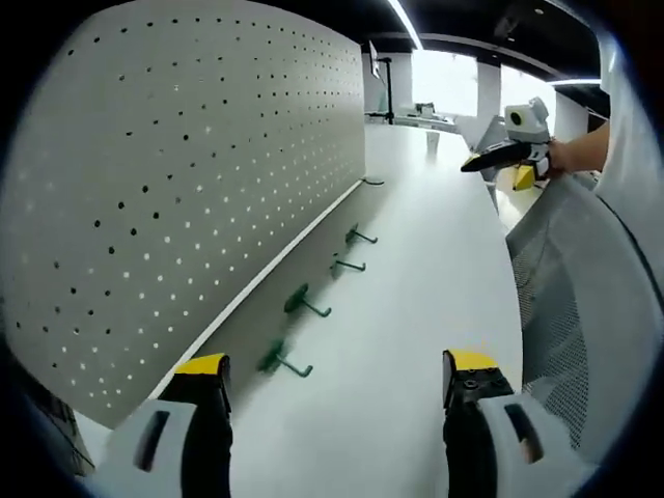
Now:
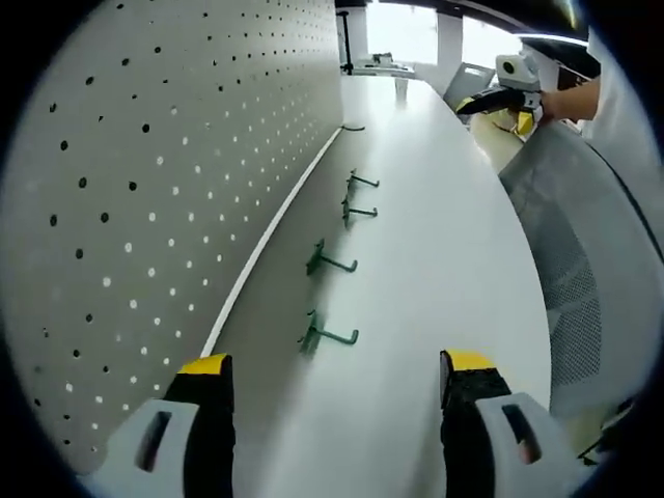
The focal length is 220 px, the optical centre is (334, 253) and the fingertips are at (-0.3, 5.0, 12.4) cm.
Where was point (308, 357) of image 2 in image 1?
[266, 377]
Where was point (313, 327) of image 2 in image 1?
[277, 355]
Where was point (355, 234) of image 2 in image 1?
[339, 285]
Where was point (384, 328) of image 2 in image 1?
[343, 365]
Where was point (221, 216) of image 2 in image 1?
[223, 250]
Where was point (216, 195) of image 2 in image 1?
[220, 232]
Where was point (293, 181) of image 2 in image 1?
[297, 229]
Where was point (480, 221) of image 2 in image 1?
[469, 283]
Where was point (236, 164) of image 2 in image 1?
[242, 209]
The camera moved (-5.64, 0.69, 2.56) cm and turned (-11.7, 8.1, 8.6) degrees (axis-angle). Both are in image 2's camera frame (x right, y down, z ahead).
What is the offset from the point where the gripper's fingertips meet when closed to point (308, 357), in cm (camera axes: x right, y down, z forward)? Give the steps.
In image 1: (266, 377)
Lens distortion: too large to triangulate
Depth ≈ 17.1 cm
Right of the camera ≈ -2.2 cm
Down from the camera ≈ 8.8 cm
From the fingertips = (right, down, depth) - fingertips = (-2.2, 8.8, 17.1) - (-0.3, 5.0, 12.4) = (-1.9, 3.8, 4.7) cm
Between the fingers? no
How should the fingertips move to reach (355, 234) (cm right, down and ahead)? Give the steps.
In image 1: (339, 285)
Lens distortion: small
Without the rotation = (339, 285) rotated by (11.7, -8.1, -8.6) degrees = (309, 241)
Parallax in x = 309 - 355 = -46 px
Pixels from centre = 309 - 334 = -25 px
Depth = (focal length × move right - pixels from centre × move ahead) / parallax = (220 × (-5.64) - (-25) × 2.56) / (-46) = (-1240.8 - (-64)) / (-46) = -1176.8 / (-46) = 25.6 cm
Right of the camera = (x - centre x) × depth / focal length = (355 - 334) × 25.6 / 220 = 2.4 cm
Down from the camera = (y - centre y) × depth / focal length = (234 - 253) × 25.6 / 220 = -2.2 cm
From the fingertips = (right, down, depth) - fingertips = (2.4, -2.2, 25.6) - (-0.3, 5.0, 12.4) = (2.7, -7.2, 13.2) cm
Between the fingers? no
